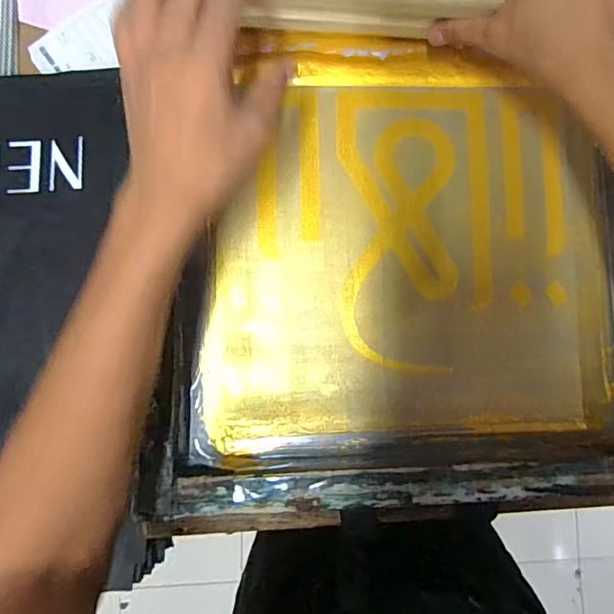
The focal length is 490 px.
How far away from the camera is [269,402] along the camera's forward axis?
1.433 feet

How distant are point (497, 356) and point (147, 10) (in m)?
0.372

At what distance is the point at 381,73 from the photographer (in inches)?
17.03

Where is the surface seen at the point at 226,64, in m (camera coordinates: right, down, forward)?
(-0.045, -0.141, 0.278)

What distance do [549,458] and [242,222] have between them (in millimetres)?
330

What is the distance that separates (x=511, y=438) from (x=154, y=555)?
38.6 cm

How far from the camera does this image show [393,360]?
43.3 centimetres

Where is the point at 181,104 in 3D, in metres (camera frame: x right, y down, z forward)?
(-0.069, -0.116, 0.280)

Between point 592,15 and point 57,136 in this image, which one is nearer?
point 592,15

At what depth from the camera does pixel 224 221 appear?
0.437 metres

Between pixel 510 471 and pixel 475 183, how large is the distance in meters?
0.250

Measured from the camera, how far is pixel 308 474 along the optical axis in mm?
403

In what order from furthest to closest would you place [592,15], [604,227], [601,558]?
[601,558] → [604,227] → [592,15]

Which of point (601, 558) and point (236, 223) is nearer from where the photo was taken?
point (236, 223)

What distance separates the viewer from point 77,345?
30.7 cm

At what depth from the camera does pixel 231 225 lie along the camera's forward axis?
17.22 inches

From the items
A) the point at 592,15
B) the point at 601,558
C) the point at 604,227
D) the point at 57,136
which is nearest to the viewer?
the point at 592,15

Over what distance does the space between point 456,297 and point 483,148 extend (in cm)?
14.1

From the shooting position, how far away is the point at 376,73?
43.3 centimetres

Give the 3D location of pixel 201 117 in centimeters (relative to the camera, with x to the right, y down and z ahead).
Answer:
(-5.9, -11.0, 28.4)

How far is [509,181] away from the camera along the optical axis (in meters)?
0.428

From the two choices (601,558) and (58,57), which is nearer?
(58,57)

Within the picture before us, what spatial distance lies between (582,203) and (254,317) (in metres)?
0.320
